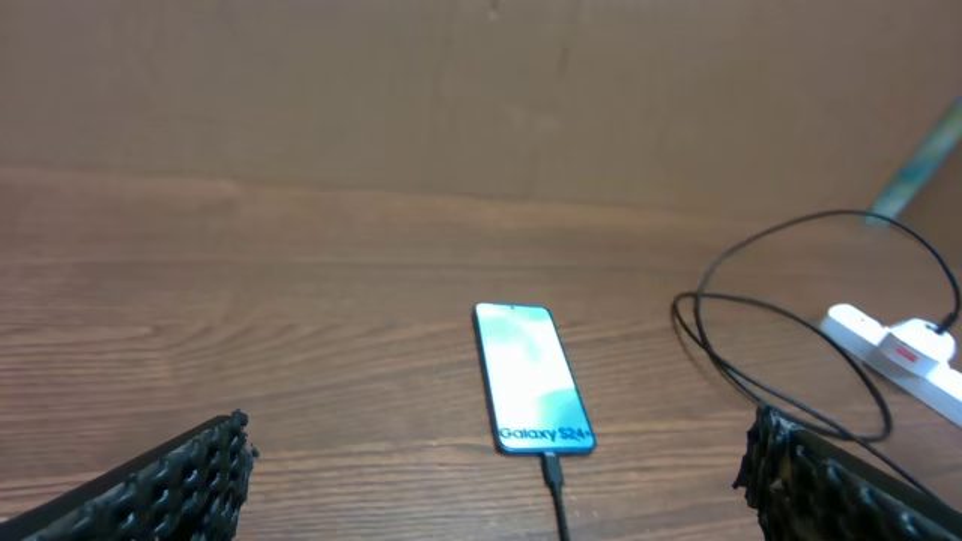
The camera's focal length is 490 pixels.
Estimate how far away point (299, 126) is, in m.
0.564
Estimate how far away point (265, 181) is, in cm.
58.5
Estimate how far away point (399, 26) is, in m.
0.530
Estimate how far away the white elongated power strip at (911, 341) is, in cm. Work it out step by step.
Physical size ≈ 6.7 cm
Edge pixels: (889, 377), (925, 322)
Size in the image = sqrt((925 - 889)^2 + (377 - 322)^2) = 66 px
Depth = focal length * physical size / size in the image = 490 * 6.7 / 66 = 49.7 cm
